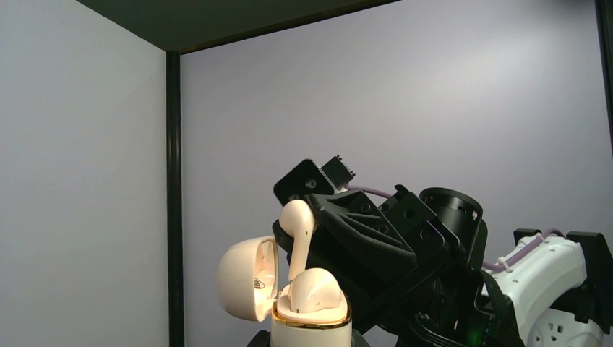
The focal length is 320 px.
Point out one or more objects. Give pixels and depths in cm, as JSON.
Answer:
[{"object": "charging case", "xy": [311, 327], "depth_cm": 11.0}]

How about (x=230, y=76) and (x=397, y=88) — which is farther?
(x=230, y=76)

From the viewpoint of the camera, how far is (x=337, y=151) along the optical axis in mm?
749

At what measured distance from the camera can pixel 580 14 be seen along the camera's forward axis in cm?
59.9

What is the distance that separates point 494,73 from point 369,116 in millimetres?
267

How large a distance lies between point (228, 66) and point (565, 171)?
821 mm

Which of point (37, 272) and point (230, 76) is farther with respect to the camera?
point (230, 76)

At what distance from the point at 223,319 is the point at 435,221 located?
0.793 meters

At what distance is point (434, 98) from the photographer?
0.684 metres

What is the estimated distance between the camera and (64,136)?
62.8cm

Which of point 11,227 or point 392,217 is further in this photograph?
point 11,227

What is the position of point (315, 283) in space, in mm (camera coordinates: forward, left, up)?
(113, -2, -38)

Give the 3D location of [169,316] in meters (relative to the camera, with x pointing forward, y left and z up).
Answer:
(0.855, 0.383, -0.384)

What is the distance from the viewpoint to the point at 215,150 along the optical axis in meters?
0.863

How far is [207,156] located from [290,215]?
2.641 feet

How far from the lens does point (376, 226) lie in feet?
0.590

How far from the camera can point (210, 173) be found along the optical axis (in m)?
0.865

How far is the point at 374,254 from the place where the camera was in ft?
0.487
